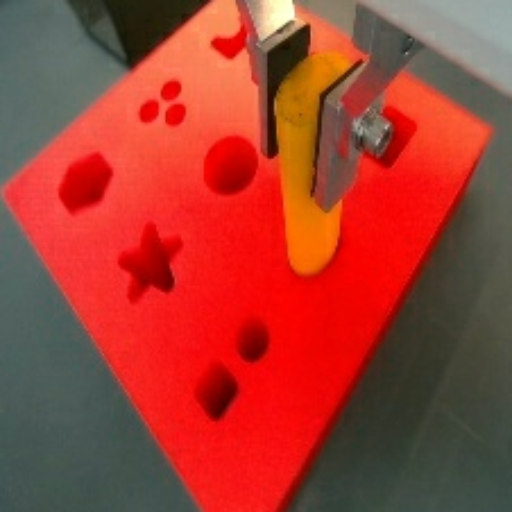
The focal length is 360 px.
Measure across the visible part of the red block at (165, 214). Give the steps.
Real size ~ 23.1 cm
Edge pixels: (47, 147), (377, 337)
Apparent size = sqrt((377 - 47)**2 + (337 - 147)**2) = 381 px
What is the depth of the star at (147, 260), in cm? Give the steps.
Real size ~ 3.2 cm
Edge pixels: (120, 268), (177, 253)
Apparent size = sqrt((177 - 120)**2 + (268 - 253)**2) = 59 px
Depth = focal length * real size / apparent size = 360 * 3.2 / 59 = 19.5 cm
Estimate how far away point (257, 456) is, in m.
0.15
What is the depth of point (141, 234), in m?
0.20
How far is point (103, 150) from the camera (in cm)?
23.5
